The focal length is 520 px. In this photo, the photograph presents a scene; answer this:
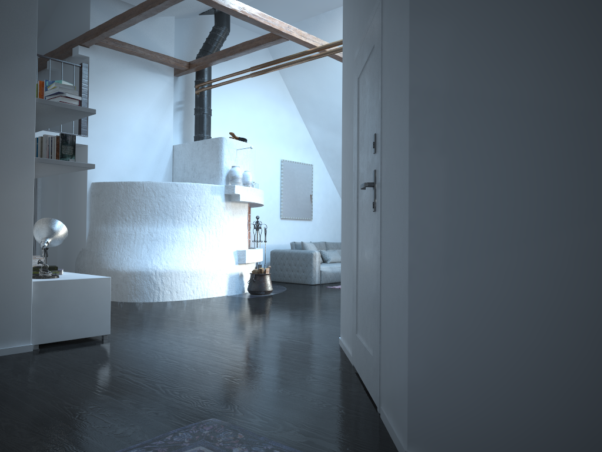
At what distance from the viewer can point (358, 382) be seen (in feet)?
10.1

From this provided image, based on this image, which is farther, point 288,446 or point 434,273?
point 288,446

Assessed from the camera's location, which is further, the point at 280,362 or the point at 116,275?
the point at 116,275

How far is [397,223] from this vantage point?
217cm

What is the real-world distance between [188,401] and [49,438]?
69 centimetres

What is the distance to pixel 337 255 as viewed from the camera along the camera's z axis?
10.5 m

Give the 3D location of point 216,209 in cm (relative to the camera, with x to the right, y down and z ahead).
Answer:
(-122, -23, 748)

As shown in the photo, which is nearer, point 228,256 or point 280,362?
point 280,362

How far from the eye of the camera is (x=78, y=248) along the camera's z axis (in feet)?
24.4

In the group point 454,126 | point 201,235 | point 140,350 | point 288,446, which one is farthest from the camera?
point 201,235

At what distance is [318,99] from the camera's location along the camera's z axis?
10425mm

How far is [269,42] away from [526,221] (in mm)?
6056

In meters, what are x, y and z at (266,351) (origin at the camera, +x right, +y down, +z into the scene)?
(-0.26, 0.93, 3.89)

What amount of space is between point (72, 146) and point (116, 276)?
2919 mm

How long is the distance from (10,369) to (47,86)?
227 cm

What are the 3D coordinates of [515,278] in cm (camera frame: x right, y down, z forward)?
(71, 17, 172)

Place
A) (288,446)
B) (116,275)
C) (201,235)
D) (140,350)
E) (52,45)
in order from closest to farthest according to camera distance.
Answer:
(288,446)
(140,350)
(116,275)
(201,235)
(52,45)

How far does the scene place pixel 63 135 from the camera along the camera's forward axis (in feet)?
13.5

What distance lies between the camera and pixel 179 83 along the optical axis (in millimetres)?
8698

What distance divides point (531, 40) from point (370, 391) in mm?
1859

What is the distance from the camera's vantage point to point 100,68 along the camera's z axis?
24.5 feet

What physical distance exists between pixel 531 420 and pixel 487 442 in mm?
180

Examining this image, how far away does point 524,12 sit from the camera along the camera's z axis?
172cm
